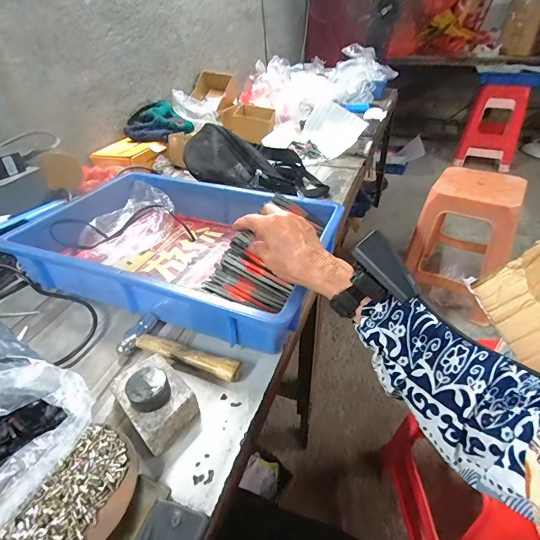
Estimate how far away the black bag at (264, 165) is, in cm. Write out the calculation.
Opposite edges: (185, 164), (329, 186)
Actual size ≈ 32.9 cm
Size in pixels = √((329 - 185)² + (186 - 164)²) = 146 px
Focal length ≈ 350 px
Depth = focal length × actual size / size in pixels = 350 × 32.9 / 146 = 78.9 cm
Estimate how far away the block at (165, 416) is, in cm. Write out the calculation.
Opposite edges: (127, 368), (175, 439)
Actual size ≈ 8.6 cm
Size in pixels = √((175 - 127)² + (439 - 368)²) = 86 px
Depth = focal length × actual size / size in pixels = 350 × 8.6 / 86 = 35.0 cm
